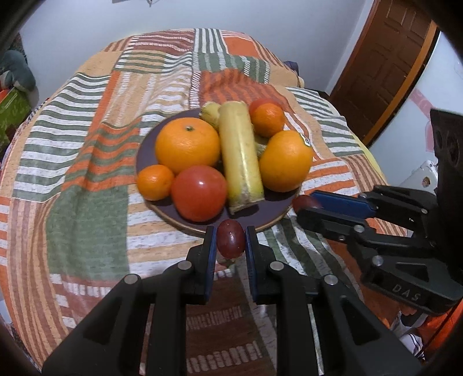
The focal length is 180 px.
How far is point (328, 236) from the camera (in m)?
0.102
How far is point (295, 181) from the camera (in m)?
0.155
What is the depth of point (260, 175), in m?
0.162
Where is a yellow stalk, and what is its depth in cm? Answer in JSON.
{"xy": [242, 153], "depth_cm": 15.3}
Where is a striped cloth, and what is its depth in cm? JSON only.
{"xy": [87, 162], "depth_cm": 16.0}
